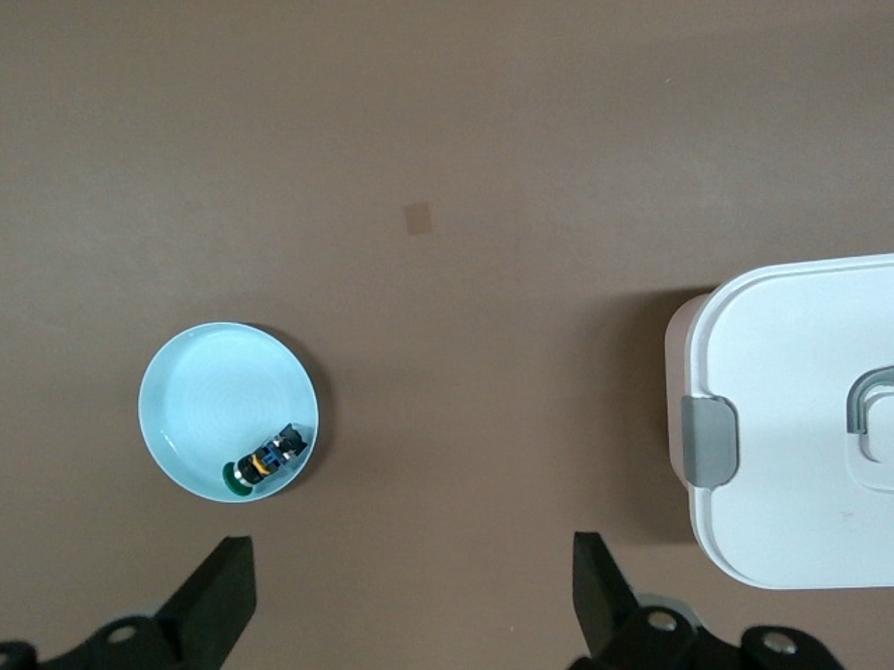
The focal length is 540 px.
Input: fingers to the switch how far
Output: approx. 39.7 cm
